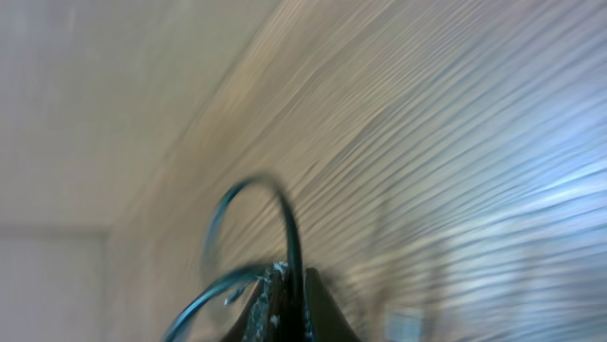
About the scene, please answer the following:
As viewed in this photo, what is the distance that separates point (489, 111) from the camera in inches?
8.70

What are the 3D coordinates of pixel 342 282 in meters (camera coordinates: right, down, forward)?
(0.040, 0.109, 0.296)

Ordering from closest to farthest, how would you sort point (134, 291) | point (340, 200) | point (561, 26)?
point (561, 26)
point (340, 200)
point (134, 291)

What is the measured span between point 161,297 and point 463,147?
2.010ft

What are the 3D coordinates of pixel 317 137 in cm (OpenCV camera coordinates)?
(1.8, -3.6, 34.7)

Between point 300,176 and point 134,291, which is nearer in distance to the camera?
point 300,176

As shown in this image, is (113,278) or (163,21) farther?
(113,278)

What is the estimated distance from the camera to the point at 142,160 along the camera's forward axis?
2.250ft

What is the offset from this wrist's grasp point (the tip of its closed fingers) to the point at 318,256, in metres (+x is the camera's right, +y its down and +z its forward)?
(0.018, 0.057, 0.228)

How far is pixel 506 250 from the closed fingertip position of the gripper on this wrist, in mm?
176

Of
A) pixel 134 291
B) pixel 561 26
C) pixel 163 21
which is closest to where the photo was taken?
pixel 561 26

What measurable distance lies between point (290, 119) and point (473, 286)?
0.854 ft

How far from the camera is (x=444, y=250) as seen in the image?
232 millimetres

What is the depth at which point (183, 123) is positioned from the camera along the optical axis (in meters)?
0.613

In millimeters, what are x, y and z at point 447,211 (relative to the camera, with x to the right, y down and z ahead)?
(112, 32, 234)

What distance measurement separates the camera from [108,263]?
93.8cm

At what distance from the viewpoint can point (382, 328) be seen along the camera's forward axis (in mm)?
261

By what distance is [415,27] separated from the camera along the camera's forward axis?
0.272 m

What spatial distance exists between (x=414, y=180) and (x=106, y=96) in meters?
0.511

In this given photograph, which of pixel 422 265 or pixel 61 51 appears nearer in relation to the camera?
pixel 422 265

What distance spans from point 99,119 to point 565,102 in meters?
0.644

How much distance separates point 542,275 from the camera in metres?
0.188

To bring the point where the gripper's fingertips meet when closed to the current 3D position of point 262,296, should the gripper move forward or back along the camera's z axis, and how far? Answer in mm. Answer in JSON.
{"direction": "back", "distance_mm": 22}

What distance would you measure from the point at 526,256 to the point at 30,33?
58.2 cm

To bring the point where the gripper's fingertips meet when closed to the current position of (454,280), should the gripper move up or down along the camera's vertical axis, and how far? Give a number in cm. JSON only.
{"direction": "down", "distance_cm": 4.7}

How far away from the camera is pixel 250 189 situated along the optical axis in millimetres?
428

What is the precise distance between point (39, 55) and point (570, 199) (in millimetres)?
605
